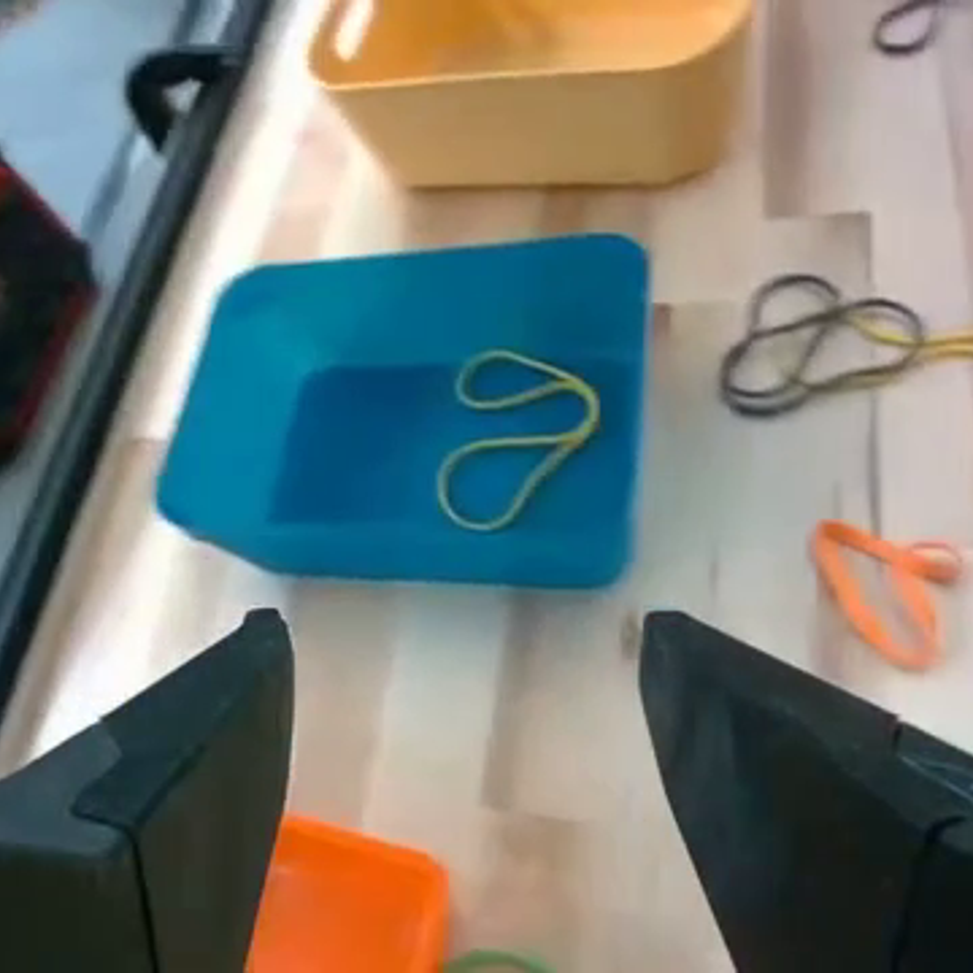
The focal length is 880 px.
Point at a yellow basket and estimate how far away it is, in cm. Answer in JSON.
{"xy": [501, 93], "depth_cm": 37.7}
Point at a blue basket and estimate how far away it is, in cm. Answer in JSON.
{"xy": [325, 420], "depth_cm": 41.7}
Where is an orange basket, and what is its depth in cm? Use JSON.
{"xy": [358, 893], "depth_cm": 31.1}
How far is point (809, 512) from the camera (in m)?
0.324
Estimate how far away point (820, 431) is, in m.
0.336
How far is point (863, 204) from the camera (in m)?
0.374
